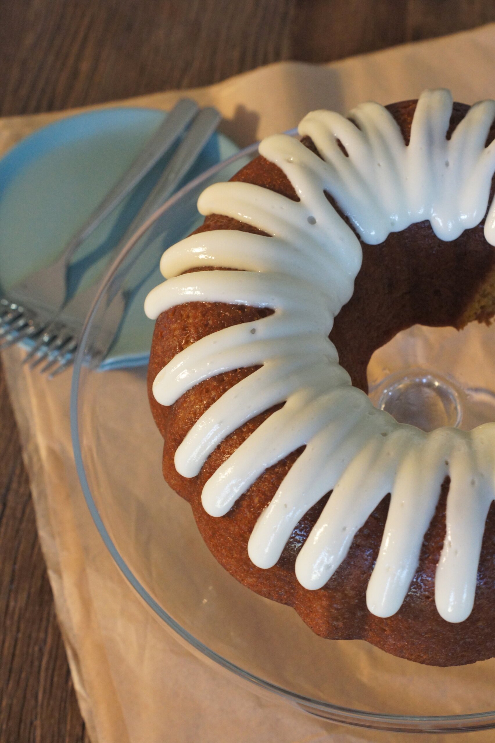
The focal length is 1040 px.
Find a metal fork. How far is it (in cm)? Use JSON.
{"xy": [116, 297], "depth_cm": 51.1}
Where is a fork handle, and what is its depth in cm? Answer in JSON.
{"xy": [169, 181], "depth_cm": 55.4}
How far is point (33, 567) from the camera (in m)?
0.521
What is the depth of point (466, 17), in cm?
62.1
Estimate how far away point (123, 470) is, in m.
0.483
